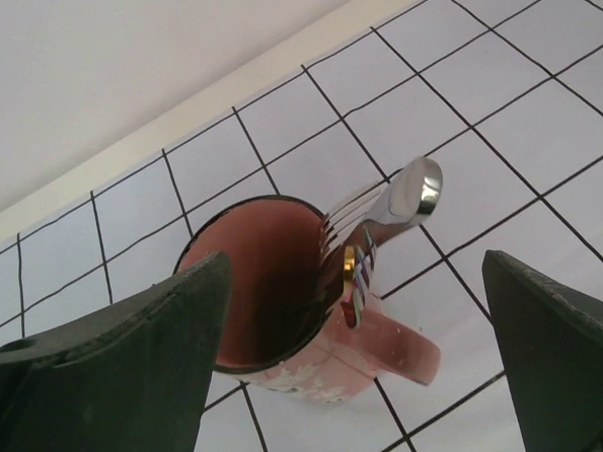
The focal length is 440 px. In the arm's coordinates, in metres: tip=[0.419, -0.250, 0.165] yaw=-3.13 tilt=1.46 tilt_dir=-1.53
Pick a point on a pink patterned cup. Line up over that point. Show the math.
Pink patterned cup: pixel (262, 231)
Going straight down, the gripper lands at: (357, 262)
Error right in the image ≈ -0.066 m
Error up in the image ≈ 0.050 m
Image right, in the arm's axes = (cos(yaw), sin(yaw)) = (cos(-3.13), sin(-3.13)) = (-1.000, -0.012)
Image up, in the arm's axes = (-sin(yaw), cos(yaw)) = (0.012, -1.000)
Move = error right * image right + error up * image up = -0.066 * (-1.000, -0.012) + 0.050 * (0.012, -1.000) = (0.067, -0.049) m
Goal = tip + move = (0.419, -0.250) + (0.067, -0.049) = (0.486, -0.299) m
Distance to move = sqrt(0.067^2 + (-0.049)^2) = 0.083 m
Lined up before moving (within 0.02 m)? 0.083 >= 0.02, so no
